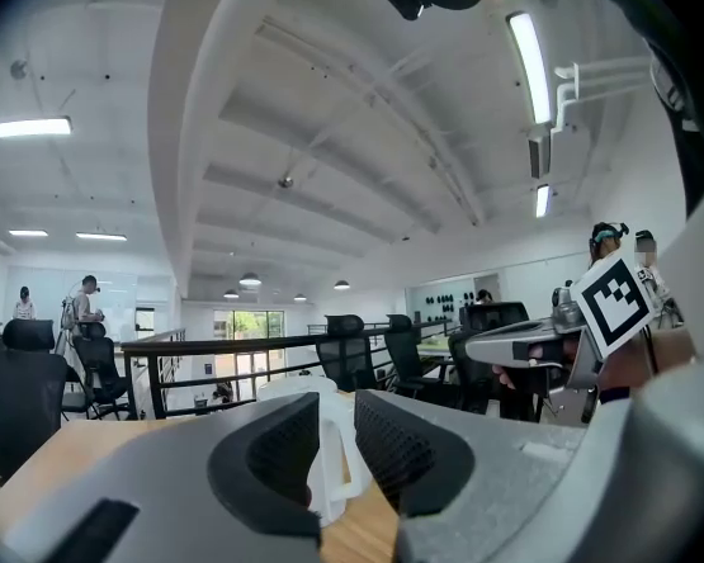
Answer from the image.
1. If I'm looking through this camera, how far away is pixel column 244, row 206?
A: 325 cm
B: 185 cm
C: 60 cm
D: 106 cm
A
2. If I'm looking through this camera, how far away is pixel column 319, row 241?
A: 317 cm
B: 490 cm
B
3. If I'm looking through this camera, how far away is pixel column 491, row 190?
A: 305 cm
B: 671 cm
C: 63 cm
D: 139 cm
A
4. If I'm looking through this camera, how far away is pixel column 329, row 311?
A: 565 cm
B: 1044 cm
A
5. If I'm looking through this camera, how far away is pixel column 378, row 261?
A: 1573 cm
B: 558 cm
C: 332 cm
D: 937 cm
B
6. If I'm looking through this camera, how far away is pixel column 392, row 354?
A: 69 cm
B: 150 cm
B
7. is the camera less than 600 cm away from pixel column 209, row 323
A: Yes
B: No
A
